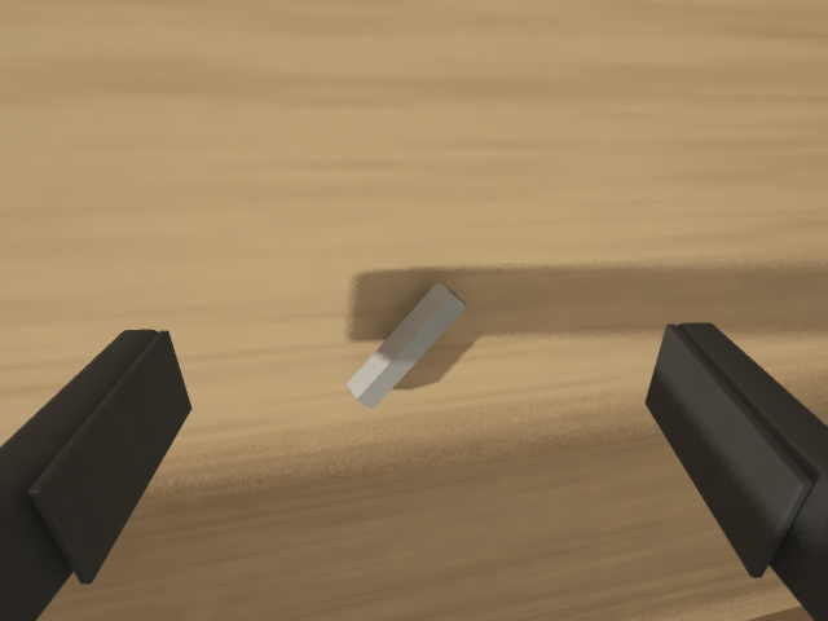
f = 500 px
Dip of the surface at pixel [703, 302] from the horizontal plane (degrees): 0
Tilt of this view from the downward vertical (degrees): 28
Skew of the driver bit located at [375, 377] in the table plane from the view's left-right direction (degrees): 47
